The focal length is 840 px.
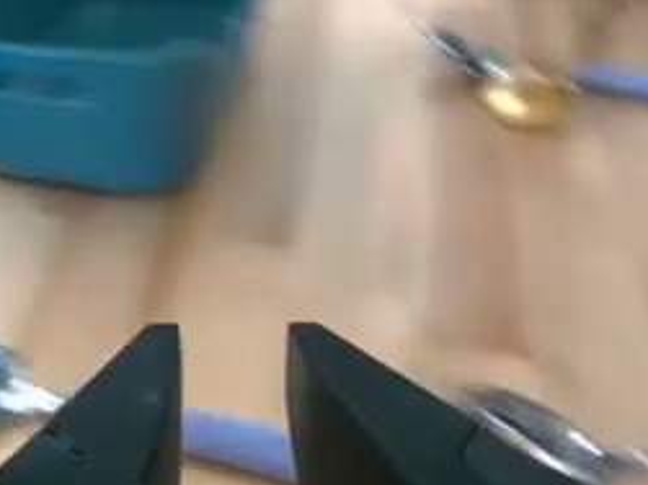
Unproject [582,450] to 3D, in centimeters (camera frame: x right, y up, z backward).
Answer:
(8.0, -6.6, -28.8)

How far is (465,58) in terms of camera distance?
0.470 metres

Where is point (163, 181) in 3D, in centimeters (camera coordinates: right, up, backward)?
(-7.3, 2.8, -37.6)

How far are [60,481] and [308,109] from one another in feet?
1.287

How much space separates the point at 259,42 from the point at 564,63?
0.170 meters

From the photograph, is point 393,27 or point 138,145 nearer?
point 138,145

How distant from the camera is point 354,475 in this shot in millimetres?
80

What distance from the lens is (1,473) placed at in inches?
2.45

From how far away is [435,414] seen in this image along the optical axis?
0.267 feet

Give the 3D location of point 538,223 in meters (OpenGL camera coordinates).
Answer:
(0.090, 0.009, -0.384)

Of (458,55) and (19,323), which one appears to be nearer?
(19,323)

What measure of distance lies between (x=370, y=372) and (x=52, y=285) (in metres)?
0.268

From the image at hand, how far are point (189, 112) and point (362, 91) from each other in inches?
5.22

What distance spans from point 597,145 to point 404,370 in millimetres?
181

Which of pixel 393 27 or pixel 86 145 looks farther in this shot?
pixel 393 27

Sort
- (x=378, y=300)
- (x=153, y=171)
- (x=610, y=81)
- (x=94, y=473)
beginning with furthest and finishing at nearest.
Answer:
1. (x=610, y=81)
2. (x=153, y=171)
3. (x=378, y=300)
4. (x=94, y=473)

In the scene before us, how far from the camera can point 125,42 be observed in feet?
1.574

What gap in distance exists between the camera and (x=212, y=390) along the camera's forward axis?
0.299 m

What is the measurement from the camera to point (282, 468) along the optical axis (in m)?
0.275

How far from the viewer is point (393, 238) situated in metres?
0.370

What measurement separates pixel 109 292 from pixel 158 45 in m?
0.200

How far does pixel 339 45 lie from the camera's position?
0.497 metres

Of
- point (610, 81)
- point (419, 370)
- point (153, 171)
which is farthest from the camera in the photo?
point (610, 81)
